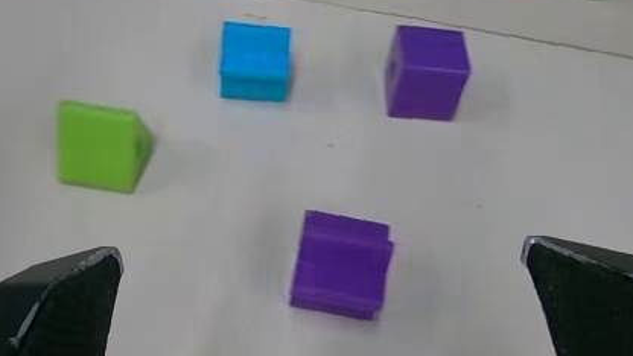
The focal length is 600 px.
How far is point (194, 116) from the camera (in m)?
0.258
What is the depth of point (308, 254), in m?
0.188
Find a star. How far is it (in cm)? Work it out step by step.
Pixel: (340, 263)
Opposite edges: (333, 314), (352, 217)
Size in the image = sqrt((352 - 333)**2 + (314 - 217)**2) = 99 px
Physical size ~ 3.3 cm
Distance from the camera = focal length * physical size / size in the image = 600 * 3.3 / 99 = 20.0 cm
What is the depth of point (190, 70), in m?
0.278
